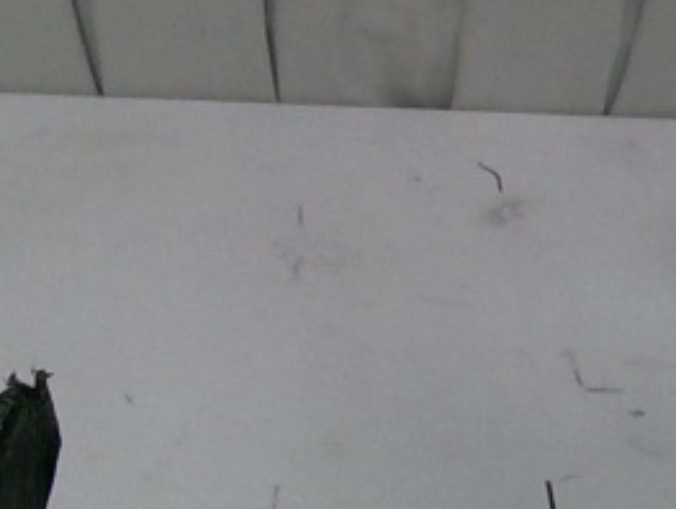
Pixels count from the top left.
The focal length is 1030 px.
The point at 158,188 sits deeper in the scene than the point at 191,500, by 18.9 centimetres.
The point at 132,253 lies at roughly 55.9 centimetres from the camera.
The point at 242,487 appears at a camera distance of 42.6 centimetres.
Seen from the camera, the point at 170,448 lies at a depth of 44.3 centimetres.
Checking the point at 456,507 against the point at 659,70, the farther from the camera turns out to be the point at 659,70.
